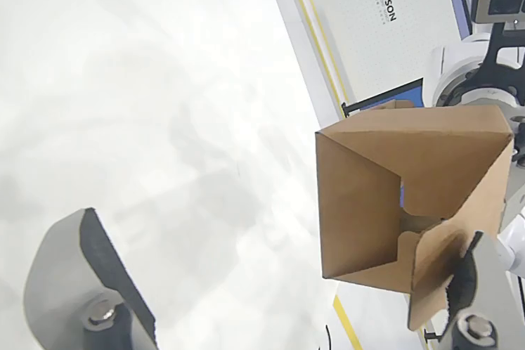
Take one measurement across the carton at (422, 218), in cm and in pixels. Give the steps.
Real size: about 8.2 cm
Opposite edges: (319, 221), (501, 216)
Size in pixels = sqrt((501 - 319)^2 + (221 - 216)^2) = 182 px
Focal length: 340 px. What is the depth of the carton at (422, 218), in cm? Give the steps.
Depth = focal length * real size / size in pixels = 340 * 8.2 / 182 = 15.3 cm
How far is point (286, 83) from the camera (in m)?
0.59
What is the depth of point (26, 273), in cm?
18.8
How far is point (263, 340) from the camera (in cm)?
39.4
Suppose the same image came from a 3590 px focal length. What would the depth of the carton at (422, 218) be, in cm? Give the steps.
Depth = focal length * real size / size in pixels = 3590 * 8.2 / 182 = 161.7 cm
